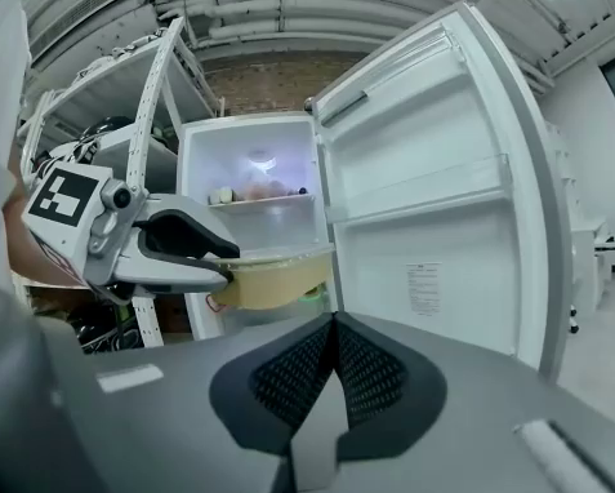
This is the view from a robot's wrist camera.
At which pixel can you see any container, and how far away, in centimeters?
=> (268, 275), 16.7 cm
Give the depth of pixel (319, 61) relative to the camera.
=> 108.4 cm
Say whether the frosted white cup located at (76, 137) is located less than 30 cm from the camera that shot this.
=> not in the image
